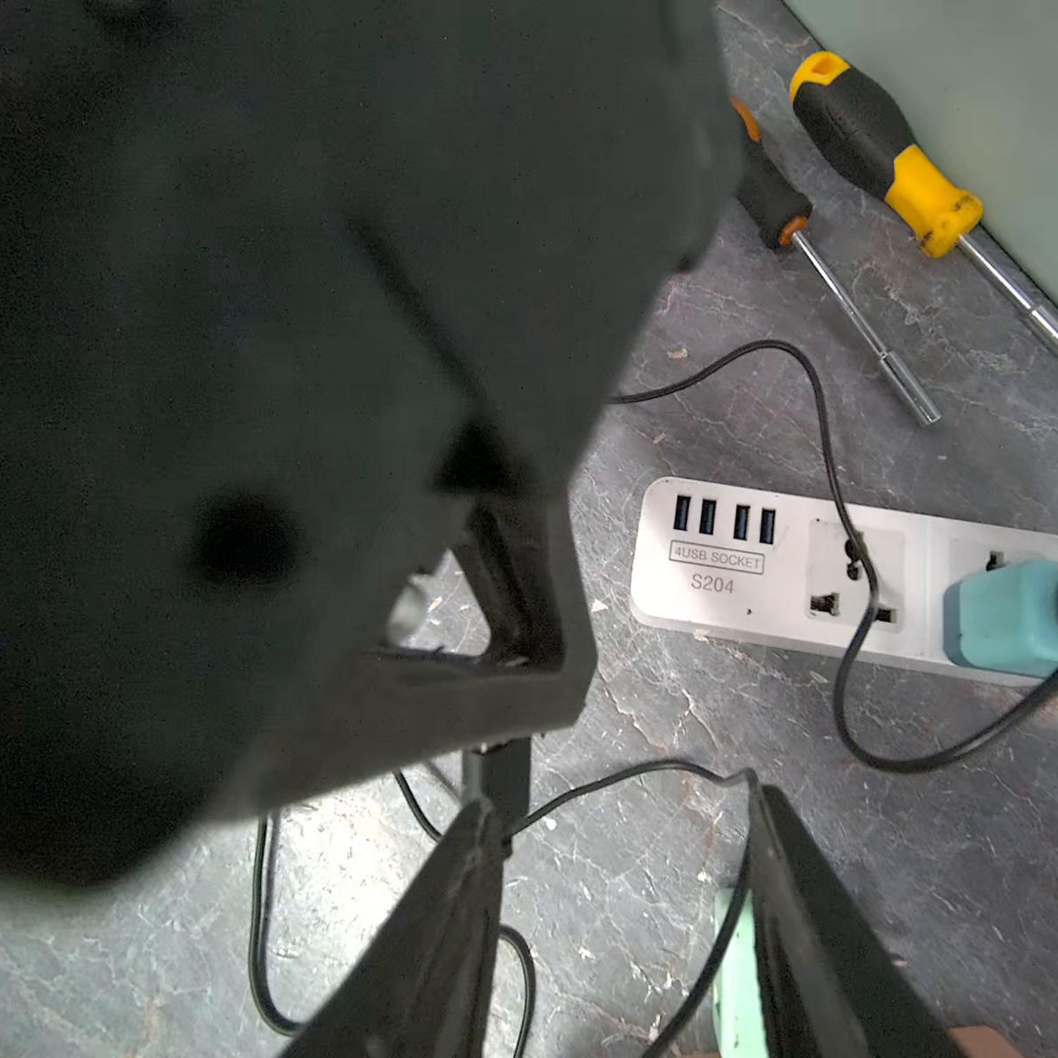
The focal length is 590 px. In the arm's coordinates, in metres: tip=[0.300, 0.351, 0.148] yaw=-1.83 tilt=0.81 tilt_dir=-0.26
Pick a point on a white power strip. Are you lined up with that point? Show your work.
White power strip: pixel (740, 563)
Spot straight below the gripper: (619, 787)
Error right in the image ≈ 0.042 m
Error up in the image ≈ 0.071 m
Image right, in the arm's axes = (cos(yaw), sin(yaw)) = (cos(-1.83), sin(-1.83)) = (-0.256, -0.967)
Image up, in the arm's axes = (-sin(yaw), cos(yaw)) = (0.967, -0.256)
Move = error right × image right + error up × image up = 0.042 × (-0.256, -0.967) + 0.071 × (0.967, -0.256) = (0.058, -0.059) m
Target = tip + move = (0.300, 0.351) + (0.058, -0.059) = (0.358, 0.292) m
Length of the move = √(0.058² + (-0.059)²) = 0.083 m
Lined up (within 0.02 m)? 0.083 ≥ 0.02, so no
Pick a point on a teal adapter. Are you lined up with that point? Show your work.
Teal adapter: pixel (1022, 614)
Spot straight below the gripper: (619, 787)
Error right in the image ≈ 0.112 m
Error up in the image ≈ 0.047 m
Image right, in the arm's axes = (cos(yaw), sin(yaw)) = (cos(-1.83), sin(-1.83)) = (-0.256, -0.967)
Image up, in the arm's axes = (-sin(yaw), cos(yaw)) = (0.967, -0.256)
Move = error right × image right + error up × image up = 0.112 × (-0.256, -0.967) + 0.047 × (0.967, -0.256) = (0.017, -0.120) m
Target = tip + move = (0.300, 0.351) + (0.017, -0.120) = (0.317, 0.231) m
Length of the move = √(0.017² + (-0.120)²) = 0.121 m
Lined up (within 0.02 m)? 0.121 ≥ 0.02, so no
